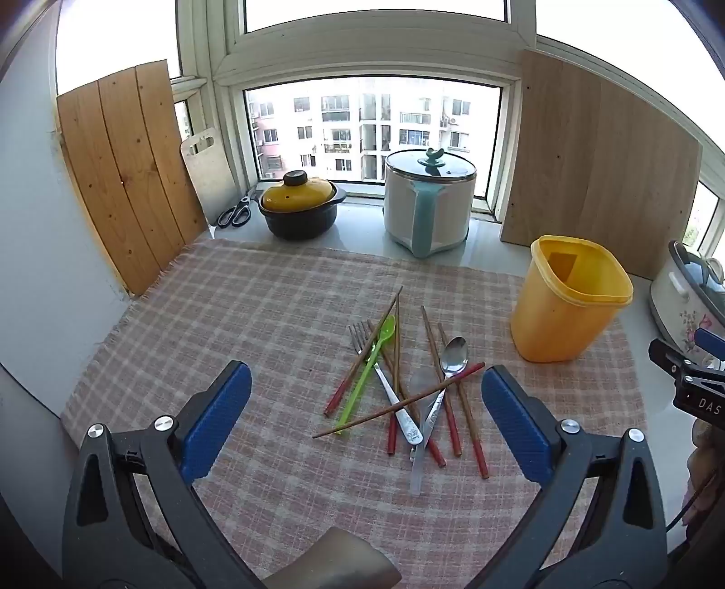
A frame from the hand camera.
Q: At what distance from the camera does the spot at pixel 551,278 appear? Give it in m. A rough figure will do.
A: Approximately 0.25 metres.
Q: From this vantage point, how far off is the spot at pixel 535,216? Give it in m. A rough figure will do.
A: Approximately 0.48 metres.
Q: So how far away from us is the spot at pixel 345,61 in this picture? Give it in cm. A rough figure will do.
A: Approximately 43 centimetres.
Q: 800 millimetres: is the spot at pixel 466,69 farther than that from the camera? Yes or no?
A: No.
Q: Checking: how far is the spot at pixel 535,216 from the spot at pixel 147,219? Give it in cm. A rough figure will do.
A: Approximately 80 centimetres.
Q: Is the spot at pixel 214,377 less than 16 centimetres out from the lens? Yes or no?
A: No.
